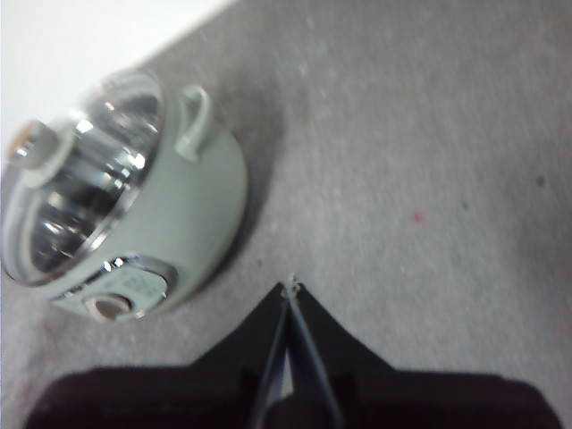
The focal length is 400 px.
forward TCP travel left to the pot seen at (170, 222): 21.2 centimeters
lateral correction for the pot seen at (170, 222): Left
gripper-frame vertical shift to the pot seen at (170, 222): 6.4 centimeters down
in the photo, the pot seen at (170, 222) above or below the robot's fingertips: Above
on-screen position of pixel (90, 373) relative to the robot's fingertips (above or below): Below
